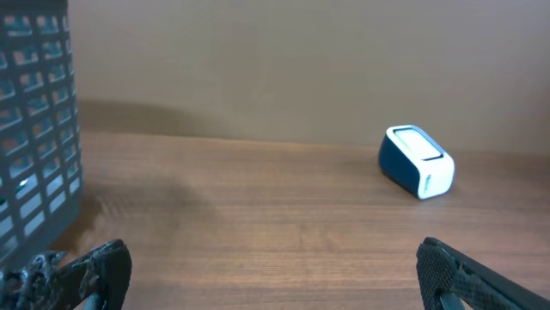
how much further forward from the gripper tips to the basket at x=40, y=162
In metres, please. Return JSON. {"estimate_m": 0.175}
From the wrist camera, does the basket show up left or right of the gripper? Return JSON. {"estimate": "left"}
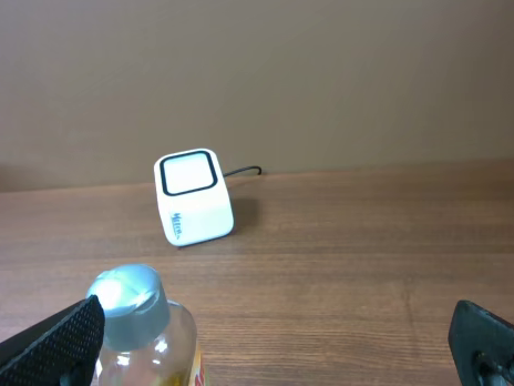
how much further forward from the gripper tips to the bottle
In metres, please. Return JSON. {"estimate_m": 0.039}
From the wrist camera, does the bottle show up left or right of the gripper? Return JSON. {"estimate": "left"}
